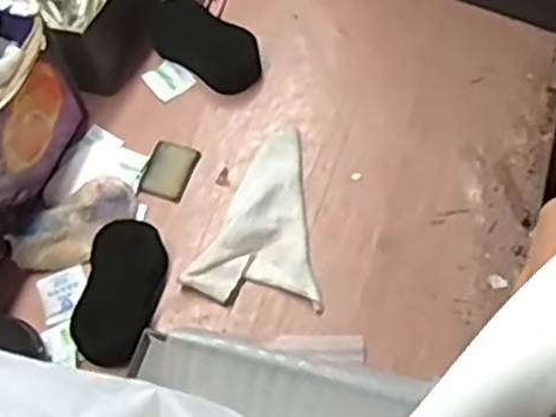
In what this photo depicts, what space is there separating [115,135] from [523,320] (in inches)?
23.06

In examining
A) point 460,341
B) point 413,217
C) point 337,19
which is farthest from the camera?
point 337,19

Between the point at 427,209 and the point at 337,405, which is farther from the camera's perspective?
the point at 427,209

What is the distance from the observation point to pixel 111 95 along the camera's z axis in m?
0.839

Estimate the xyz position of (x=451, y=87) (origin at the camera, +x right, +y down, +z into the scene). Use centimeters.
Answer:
(17.7, -12.3, 80.1)

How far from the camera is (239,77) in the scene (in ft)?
2.743

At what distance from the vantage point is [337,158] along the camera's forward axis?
78.1 cm

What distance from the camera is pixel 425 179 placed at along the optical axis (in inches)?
29.78

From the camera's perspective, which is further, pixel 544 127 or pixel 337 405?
pixel 544 127

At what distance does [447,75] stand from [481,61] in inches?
1.47

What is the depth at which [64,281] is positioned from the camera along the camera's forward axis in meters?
0.738

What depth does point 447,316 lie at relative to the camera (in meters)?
0.687

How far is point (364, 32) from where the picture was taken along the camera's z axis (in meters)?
0.855

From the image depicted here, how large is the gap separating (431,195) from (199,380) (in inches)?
11.32

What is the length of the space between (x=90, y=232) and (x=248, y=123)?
19.4 cm

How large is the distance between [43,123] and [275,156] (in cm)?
22.1

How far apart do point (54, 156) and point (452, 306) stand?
412 mm

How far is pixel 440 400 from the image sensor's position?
12.02 inches

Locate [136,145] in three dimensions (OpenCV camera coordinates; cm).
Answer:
(-14.4, -6.4, 80.7)

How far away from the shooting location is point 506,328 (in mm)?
304

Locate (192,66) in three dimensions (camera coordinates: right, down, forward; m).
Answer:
(-0.091, -0.152, 0.849)

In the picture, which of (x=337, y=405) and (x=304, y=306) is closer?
(x=337, y=405)

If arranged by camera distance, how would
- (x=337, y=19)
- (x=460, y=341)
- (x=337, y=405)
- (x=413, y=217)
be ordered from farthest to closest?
(x=337, y=19) > (x=413, y=217) > (x=460, y=341) > (x=337, y=405)
